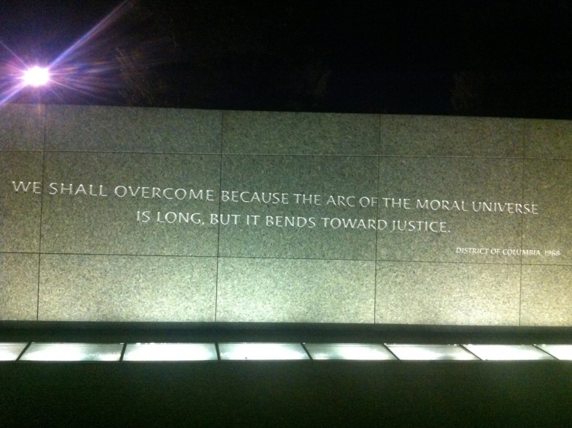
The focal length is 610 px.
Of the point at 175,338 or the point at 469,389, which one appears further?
the point at 175,338

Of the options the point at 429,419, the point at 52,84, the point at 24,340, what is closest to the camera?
the point at 429,419

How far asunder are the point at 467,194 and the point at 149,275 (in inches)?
170

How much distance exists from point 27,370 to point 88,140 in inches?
124

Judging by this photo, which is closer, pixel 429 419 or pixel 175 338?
pixel 429 419

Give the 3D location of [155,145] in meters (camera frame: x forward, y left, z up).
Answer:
(8.01, 1.71, 0.90)

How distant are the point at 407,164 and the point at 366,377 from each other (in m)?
3.14

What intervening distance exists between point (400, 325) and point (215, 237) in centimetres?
270

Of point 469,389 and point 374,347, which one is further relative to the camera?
point 374,347

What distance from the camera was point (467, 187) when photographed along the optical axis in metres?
8.14

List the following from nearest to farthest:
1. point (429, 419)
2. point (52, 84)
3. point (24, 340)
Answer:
point (429, 419), point (24, 340), point (52, 84)

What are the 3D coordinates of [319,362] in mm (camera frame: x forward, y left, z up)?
(6578, -360, -1595)

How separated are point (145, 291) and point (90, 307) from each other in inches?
28.8

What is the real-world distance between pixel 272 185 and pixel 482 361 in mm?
3346

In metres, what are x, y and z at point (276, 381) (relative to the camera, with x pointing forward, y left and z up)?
(5.91, 0.09, -1.62)

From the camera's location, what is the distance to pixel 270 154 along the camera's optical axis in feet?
26.5

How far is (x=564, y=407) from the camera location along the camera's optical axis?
5349mm

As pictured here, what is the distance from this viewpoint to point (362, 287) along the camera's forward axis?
8.09 metres

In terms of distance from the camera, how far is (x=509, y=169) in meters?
8.16

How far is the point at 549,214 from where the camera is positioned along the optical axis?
817cm

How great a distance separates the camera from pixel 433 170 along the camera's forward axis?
8134 millimetres

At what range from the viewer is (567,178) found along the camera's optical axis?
817 centimetres

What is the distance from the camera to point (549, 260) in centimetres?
816
